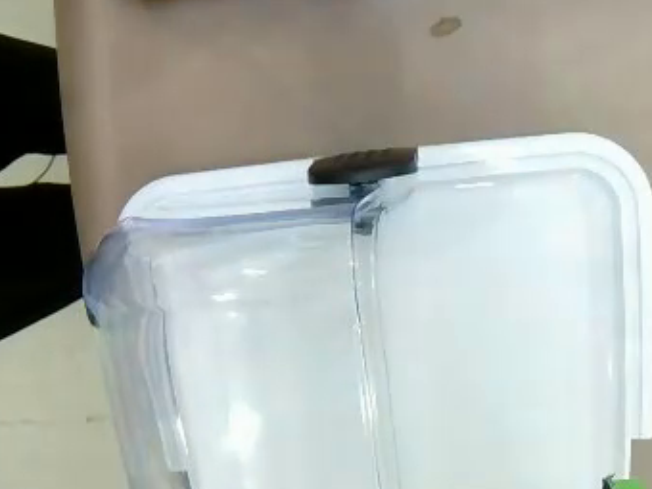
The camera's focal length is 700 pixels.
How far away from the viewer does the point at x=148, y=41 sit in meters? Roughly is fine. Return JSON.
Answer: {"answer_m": 0.40}
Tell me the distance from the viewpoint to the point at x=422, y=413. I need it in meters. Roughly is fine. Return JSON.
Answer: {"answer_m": 0.41}
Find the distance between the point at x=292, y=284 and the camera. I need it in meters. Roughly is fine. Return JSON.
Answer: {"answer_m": 0.40}
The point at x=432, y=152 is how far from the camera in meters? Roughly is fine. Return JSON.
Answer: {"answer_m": 0.36}
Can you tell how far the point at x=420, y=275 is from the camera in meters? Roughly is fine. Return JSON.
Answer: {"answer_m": 0.39}
